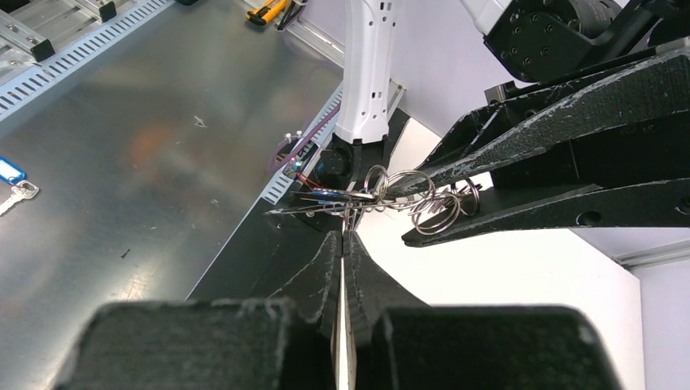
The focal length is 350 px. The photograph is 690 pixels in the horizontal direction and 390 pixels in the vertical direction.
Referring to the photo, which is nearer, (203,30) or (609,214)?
(609,214)

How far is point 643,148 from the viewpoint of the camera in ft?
0.487

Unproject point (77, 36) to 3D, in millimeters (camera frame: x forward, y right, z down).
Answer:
(553, -426, -257)

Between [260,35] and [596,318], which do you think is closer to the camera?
[260,35]

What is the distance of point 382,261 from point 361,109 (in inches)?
10.31

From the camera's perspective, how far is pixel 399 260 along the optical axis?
614 millimetres

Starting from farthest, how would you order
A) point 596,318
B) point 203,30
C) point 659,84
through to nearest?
point 596,318 → point 203,30 → point 659,84

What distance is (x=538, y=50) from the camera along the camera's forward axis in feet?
0.779

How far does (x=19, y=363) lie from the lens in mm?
381

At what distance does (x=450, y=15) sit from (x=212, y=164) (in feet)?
1.635

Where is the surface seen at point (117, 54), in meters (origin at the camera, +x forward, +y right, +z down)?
(0.567, -0.372, -0.235)

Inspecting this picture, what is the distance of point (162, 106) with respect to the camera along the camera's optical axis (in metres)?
0.561

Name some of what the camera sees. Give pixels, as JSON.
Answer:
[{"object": "keyring", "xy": [423, 199]}]

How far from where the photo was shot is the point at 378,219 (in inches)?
24.86

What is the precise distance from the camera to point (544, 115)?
148 mm

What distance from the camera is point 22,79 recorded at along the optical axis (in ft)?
1.631

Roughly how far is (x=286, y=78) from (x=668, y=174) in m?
0.631

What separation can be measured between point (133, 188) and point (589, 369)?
567mm
